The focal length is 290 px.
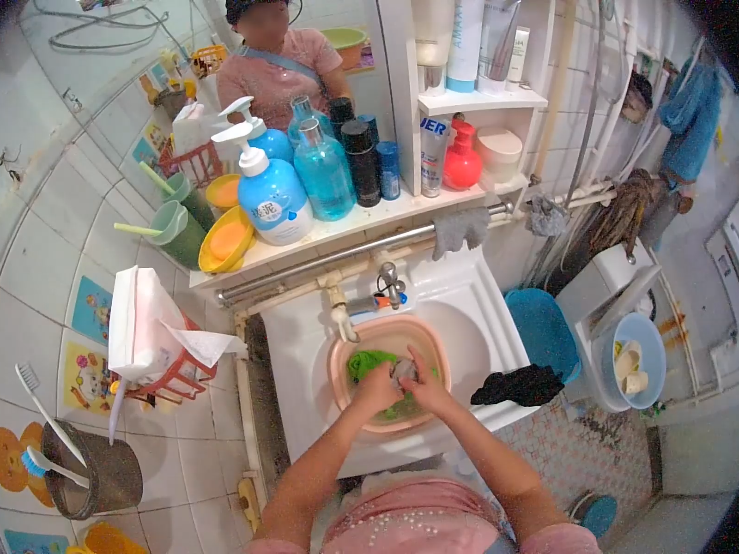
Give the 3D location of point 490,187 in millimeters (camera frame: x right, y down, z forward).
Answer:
(197, -145, 416)

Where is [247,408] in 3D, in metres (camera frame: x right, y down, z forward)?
(-0.251, 0.273, 0.508)

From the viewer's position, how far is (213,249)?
1.250ft

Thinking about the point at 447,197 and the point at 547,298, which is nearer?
the point at 447,197

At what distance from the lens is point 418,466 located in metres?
0.489

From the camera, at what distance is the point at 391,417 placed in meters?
0.631

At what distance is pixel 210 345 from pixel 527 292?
1190 millimetres

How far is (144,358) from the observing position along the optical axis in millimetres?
183

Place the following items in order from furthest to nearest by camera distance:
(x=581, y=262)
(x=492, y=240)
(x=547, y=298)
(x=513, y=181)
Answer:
(x=547, y=298), (x=581, y=262), (x=492, y=240), (x=513, y=181)

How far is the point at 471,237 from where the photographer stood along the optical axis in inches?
21.03

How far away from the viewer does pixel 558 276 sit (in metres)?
1.051

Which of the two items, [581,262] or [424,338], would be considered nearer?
[424,338]

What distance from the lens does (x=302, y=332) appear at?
2.224 ft

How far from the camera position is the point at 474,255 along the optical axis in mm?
711

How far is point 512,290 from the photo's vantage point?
3.598ft

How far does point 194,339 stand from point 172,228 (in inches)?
7.27

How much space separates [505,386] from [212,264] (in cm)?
63.8

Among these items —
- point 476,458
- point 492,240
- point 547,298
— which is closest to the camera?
point 476,458

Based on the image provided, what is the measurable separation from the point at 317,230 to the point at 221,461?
1.443ft

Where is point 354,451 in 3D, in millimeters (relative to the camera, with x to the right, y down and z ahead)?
(-28, 385, 546)

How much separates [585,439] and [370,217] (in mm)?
1666

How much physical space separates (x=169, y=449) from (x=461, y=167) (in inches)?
23.92

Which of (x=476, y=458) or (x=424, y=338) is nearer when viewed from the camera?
(x=476, y=458)
